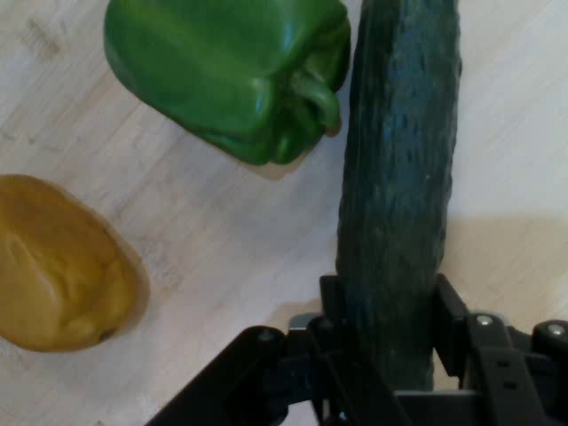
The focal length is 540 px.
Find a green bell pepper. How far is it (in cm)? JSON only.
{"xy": [232, 74], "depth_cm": 17.5}
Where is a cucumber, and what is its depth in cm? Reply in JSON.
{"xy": [399, 177], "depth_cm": 15.1}
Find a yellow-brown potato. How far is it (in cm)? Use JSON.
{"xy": [58, 267], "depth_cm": 21.4}
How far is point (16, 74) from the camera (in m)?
0.270
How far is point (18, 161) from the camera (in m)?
0.273
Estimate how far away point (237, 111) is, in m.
0.176
